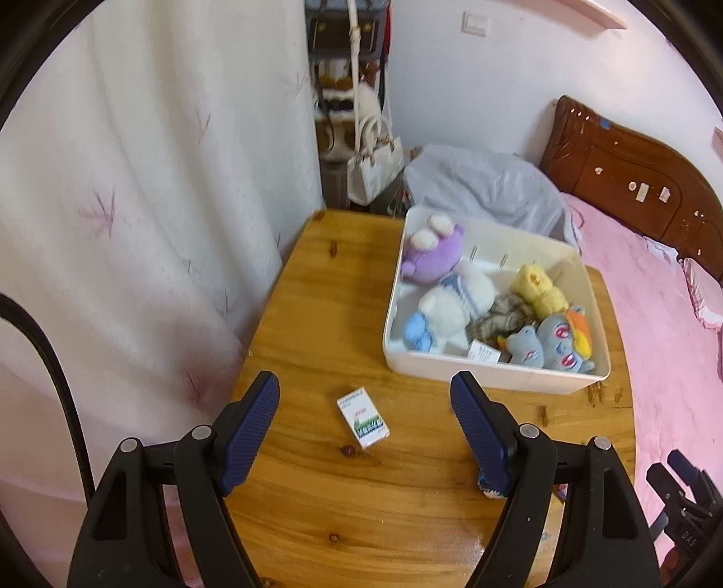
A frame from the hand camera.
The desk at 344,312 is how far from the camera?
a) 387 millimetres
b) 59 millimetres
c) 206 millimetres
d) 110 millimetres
a) 387 millimetres
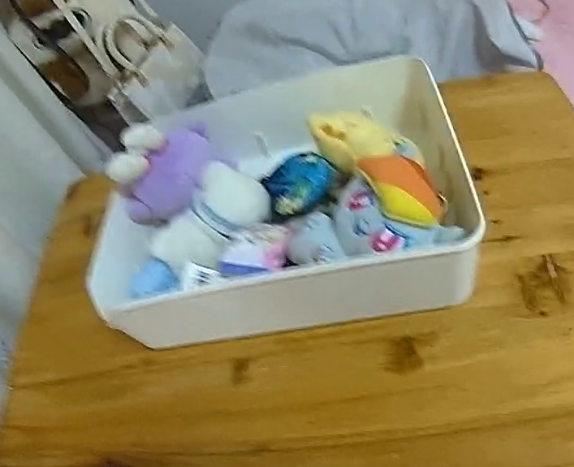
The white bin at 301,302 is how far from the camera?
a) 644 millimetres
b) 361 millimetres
b) 361 millimetres
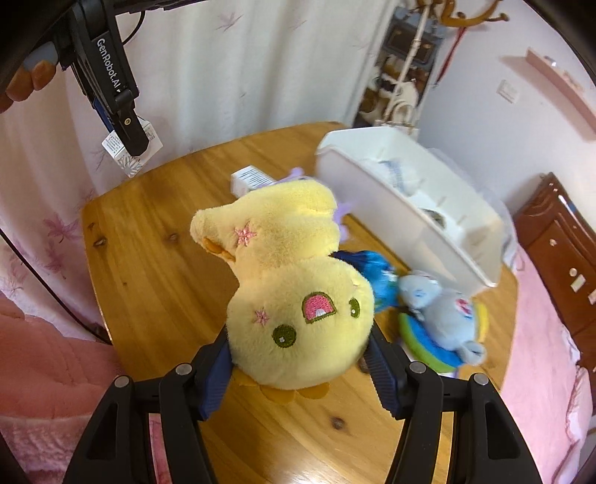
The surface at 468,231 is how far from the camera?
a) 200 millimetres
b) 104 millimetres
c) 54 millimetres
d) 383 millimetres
d) 383 millimetres
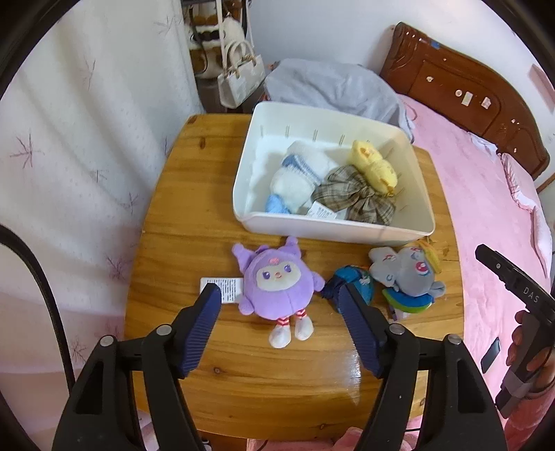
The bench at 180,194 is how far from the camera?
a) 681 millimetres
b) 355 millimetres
b) 355 millimetres
